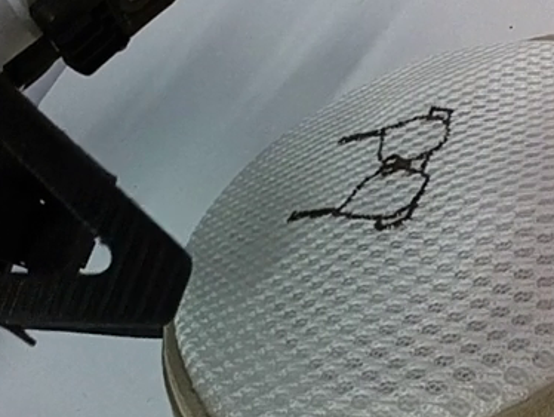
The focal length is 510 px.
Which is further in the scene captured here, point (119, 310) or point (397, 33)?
point (397, 33)

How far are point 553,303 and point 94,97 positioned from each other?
0.442 metres

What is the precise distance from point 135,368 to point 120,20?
0.223m

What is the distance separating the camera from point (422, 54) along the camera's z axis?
30.0 centimetres

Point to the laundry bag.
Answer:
(486,251)

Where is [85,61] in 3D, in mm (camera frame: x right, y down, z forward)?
(-67, -52, 166)

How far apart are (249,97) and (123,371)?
0.671 ft

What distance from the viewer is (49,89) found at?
497 mm

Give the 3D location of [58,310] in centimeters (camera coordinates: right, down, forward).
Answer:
(-4.2, 1.9, 9.1)

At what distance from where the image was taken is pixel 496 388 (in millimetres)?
72

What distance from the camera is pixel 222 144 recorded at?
0.345 metres

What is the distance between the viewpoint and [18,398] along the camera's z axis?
34.5 centimetres

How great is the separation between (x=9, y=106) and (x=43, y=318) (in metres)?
0.043

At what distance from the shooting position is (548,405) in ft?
0.223

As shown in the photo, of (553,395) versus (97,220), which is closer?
(553,395)

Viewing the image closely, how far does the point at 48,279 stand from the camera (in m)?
0.091

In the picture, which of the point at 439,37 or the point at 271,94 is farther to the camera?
the point at 271,94

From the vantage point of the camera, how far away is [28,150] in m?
0.093
